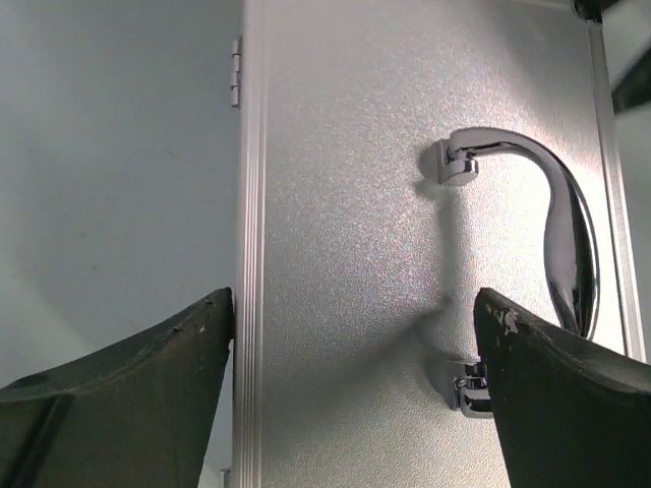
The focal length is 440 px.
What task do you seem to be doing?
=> I seem to be reaching for the handle on a hinged door, probably to open or close it.
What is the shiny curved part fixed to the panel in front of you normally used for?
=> It is a handle for pulling the panel open or pushing it closed.
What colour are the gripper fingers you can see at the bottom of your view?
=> Black or dark grey
Distance of the surface at x=386, y=375 from the lens? (Unit: centimetres) No need to be exact.
=> 15 centimeters.
How far does the curved chrome handle at x=569, y=239 lie from the point of view of this shot? (Unit: centimetres) No need to be exact.
=> It's 14 centimeters away.
